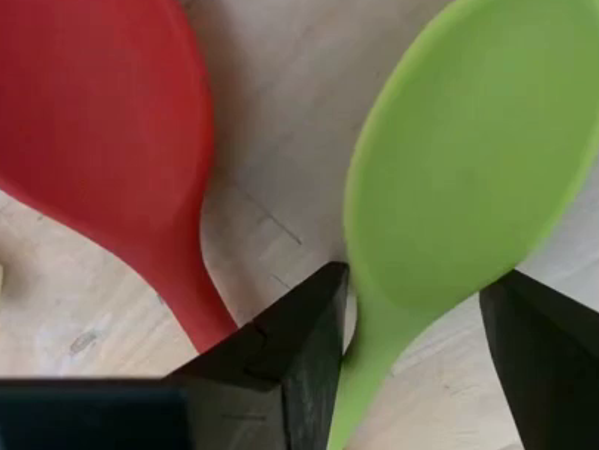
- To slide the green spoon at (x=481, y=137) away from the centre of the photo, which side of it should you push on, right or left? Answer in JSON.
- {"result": "left"}
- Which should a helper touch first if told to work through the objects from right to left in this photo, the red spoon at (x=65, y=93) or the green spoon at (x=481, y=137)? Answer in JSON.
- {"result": "the green spoon"}
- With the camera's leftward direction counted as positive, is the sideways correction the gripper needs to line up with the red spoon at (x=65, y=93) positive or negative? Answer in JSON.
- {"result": "positive"}
